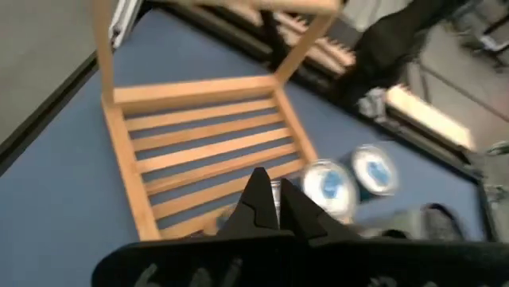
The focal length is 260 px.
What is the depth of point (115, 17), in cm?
32.6
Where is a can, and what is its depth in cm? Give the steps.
Pixel: (329, 186)
Edge pixels: (308, 166), (355, 206)
Span in the image = √((355 − 308)² + (206 − 166)²) = 62 px
Physical span ≈ 5.1 cm
Depth = focal length × physical span ÷ span in the image = 260 × 5.1 ÷ 62 = 21.4 cm
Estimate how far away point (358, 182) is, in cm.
22.1
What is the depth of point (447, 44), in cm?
329.1
